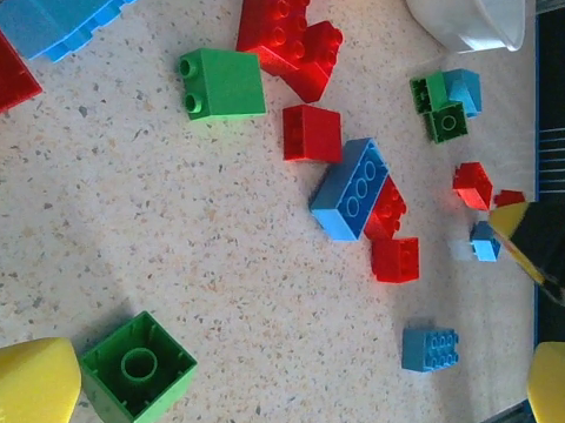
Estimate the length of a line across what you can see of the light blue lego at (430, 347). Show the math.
Real size: about 3.6 cm
Edge pixels: (430, 326), (430, 371)
Size in the image = 371 - 326 = 45 px
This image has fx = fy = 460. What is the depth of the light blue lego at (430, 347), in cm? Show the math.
Depth = focal length * real size / size in the image = 460 * 3.6 / 45 = 36.8 cm
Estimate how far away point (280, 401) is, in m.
0.260
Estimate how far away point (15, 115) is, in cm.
16.2
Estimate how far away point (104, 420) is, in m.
0.177
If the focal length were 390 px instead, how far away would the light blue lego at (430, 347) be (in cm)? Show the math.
Depth = focal length * real size / size in the image = 390 * 3.6 / 45 = 31.2 cm
